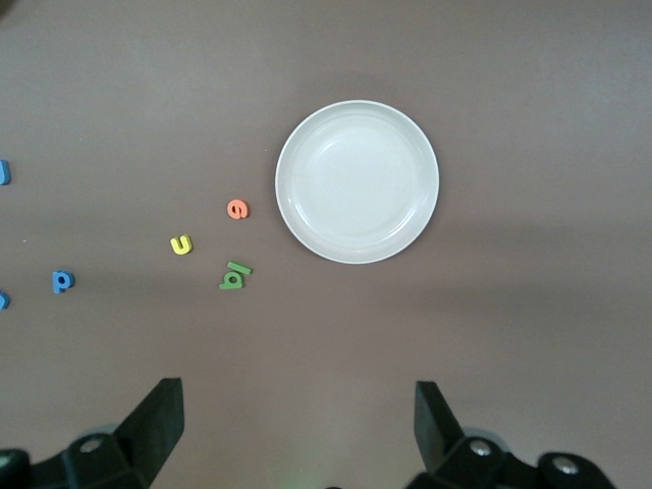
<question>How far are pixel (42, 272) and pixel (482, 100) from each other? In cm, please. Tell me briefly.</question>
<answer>roughly 63.8 cm</answer>
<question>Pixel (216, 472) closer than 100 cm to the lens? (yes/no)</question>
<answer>Yes</answer>
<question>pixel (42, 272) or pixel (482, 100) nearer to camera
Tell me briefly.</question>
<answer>pixel (482, 100)</answer>
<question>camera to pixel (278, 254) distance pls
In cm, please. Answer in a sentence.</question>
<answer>That's 53.3 cm.</answer>
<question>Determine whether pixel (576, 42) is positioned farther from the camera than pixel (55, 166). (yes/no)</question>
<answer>No</answer>
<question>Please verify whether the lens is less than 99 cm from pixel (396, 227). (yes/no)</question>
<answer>Yes</answer>
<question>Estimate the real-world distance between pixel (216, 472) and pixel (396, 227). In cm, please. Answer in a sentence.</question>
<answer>They're about 49.3 cm apart.</answer>
